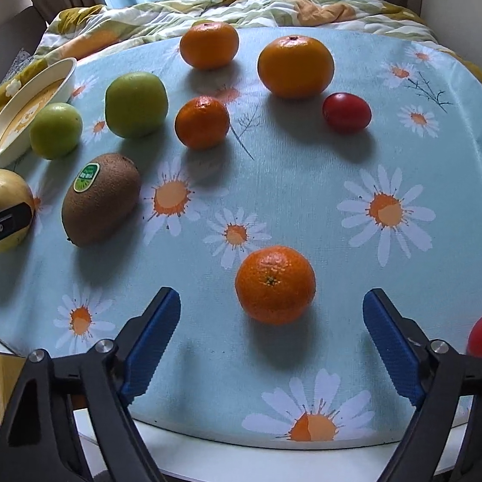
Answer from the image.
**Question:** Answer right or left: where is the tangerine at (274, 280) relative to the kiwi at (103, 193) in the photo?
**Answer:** right

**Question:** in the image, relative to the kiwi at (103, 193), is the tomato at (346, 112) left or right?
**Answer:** right

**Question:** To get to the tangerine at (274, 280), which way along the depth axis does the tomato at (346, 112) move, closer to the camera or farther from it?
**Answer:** closer

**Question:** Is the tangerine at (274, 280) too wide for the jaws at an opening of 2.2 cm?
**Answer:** yes

